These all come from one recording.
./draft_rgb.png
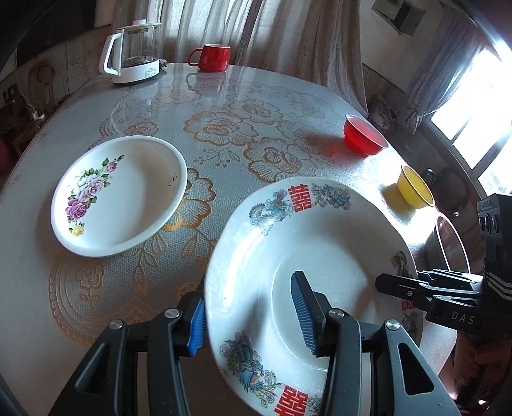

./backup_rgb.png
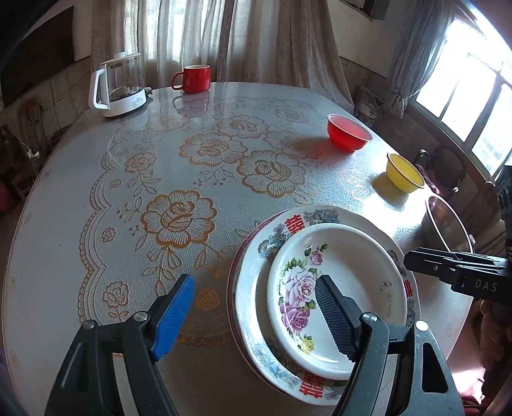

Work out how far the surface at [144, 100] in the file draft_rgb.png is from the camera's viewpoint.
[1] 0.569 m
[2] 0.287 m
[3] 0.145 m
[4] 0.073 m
2

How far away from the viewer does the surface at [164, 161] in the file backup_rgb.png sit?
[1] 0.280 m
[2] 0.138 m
1

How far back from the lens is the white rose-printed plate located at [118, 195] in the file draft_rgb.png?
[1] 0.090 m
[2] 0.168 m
2

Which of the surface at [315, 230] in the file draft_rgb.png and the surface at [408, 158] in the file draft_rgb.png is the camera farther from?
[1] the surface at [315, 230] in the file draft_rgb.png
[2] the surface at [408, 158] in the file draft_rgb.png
2

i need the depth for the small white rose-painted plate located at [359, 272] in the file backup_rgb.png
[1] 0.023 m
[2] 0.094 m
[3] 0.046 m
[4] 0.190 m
4

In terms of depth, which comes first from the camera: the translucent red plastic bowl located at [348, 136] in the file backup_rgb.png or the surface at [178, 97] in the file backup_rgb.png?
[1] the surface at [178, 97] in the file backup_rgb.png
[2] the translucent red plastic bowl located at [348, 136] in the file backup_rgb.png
2

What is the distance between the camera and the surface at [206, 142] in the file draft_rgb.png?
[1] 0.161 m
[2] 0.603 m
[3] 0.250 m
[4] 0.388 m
3

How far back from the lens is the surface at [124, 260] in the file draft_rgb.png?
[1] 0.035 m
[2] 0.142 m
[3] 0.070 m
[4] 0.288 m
2

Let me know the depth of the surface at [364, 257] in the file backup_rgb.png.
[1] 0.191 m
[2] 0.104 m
1

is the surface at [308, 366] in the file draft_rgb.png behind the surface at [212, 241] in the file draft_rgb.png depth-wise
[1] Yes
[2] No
2

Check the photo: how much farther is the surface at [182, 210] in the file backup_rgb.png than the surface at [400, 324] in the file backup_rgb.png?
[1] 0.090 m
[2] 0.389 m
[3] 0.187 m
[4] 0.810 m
1

